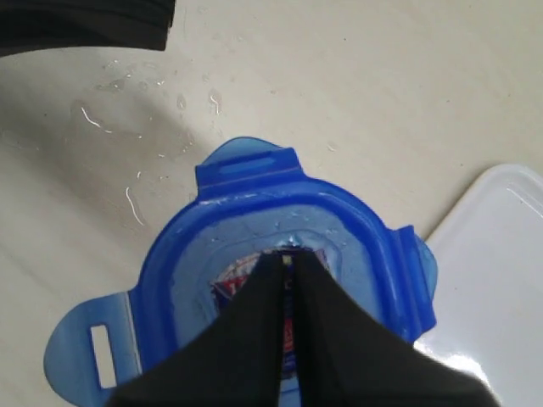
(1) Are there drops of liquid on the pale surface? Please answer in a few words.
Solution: Yes, there are.
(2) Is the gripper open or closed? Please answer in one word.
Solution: Open
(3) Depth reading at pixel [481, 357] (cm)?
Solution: 32.7
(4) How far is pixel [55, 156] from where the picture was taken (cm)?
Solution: 30.5
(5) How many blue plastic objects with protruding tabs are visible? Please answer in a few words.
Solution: Only one.
